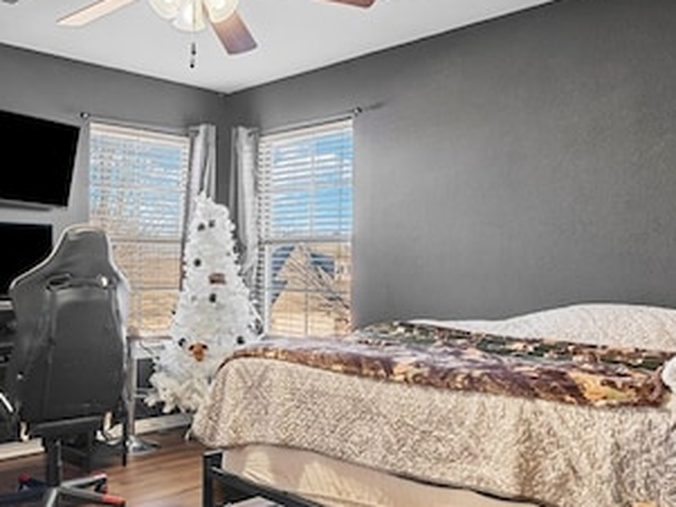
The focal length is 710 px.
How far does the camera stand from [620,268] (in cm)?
365

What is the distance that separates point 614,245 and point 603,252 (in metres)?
0.06

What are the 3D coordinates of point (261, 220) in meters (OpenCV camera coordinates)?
(-0.59, -0.24, 5.27)

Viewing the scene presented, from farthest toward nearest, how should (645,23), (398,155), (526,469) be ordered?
(398,155)
(645,23)
(526,469)

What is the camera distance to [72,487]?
10.3 feet

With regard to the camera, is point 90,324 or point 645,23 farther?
point 645,23

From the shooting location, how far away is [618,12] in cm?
366

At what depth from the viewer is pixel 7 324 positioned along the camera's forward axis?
12.6ft

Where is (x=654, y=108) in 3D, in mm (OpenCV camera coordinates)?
(1407, -658, 3569)

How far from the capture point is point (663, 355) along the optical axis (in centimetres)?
278

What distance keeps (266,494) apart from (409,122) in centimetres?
246

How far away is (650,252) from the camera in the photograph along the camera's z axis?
356 cm

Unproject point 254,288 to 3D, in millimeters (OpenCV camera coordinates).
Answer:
(-635, 260, 5223)

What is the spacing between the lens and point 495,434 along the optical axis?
7.59 feet

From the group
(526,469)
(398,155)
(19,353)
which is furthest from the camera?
(398,155)

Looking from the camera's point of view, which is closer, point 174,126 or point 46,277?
point 46,277

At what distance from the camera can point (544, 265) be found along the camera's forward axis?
3.89 m

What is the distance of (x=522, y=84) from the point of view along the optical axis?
3.98m

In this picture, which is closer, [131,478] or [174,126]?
[131,478]

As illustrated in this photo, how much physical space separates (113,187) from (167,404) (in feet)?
5.04

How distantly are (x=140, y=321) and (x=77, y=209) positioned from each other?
0.96m

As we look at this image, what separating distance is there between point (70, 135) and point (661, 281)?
10.8 feet

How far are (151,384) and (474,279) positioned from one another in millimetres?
2282
